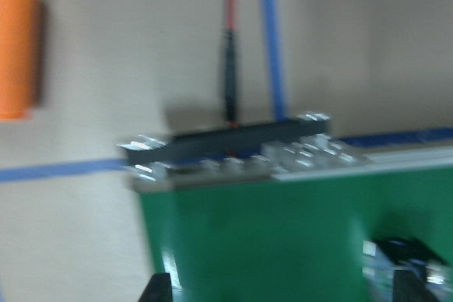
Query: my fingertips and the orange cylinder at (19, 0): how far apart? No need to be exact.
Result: The gap is 23 cm.
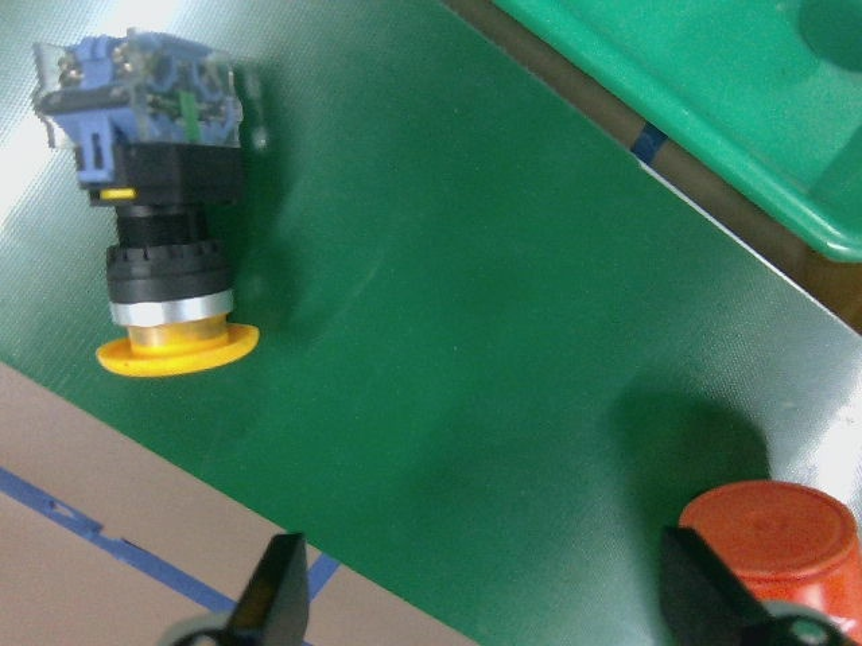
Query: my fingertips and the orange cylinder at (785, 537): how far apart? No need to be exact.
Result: The gap is 8 cm.
